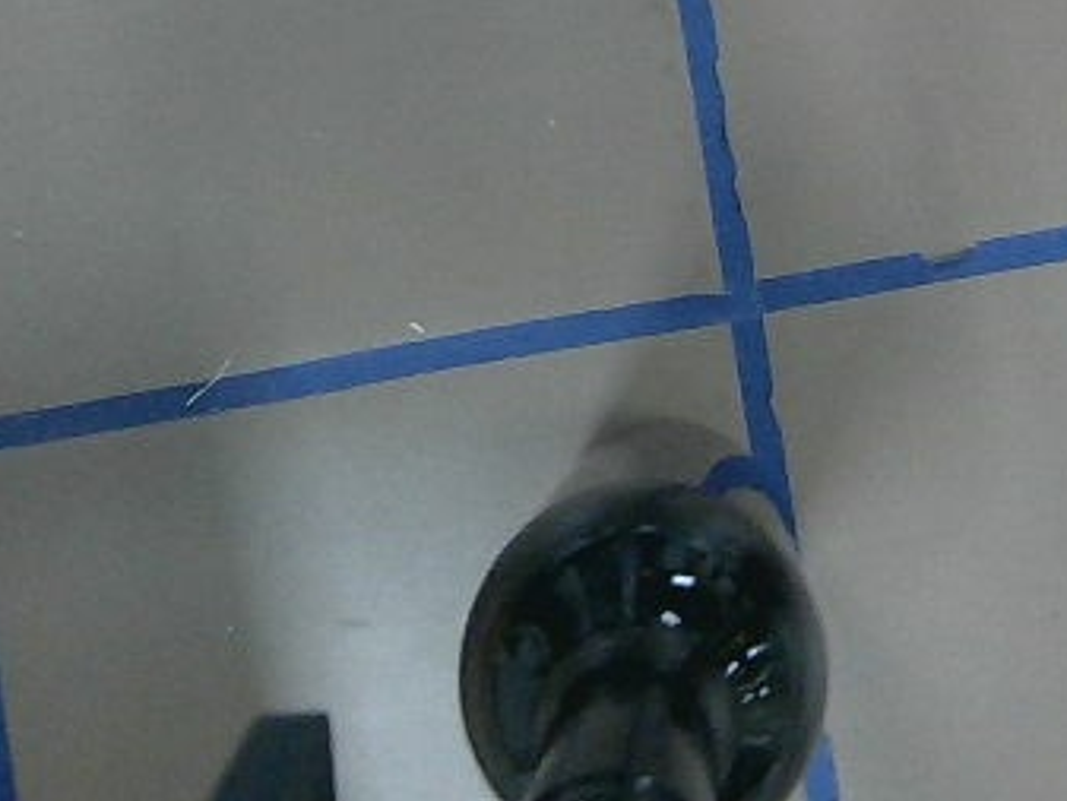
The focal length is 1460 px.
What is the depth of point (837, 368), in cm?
43.3
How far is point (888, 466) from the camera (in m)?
0.432
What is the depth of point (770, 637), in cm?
27.1
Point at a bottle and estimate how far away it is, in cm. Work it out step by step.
Position in the image: (644, 641)
Opposite edges: (463, 688), (824, 688)
Apparent size = 824 - 463 = 361 px
Real size ~ 6.9 cm
Depth = focal length * real size / apparent size = 1460 * 6.9 / 361 = 27.9 cm
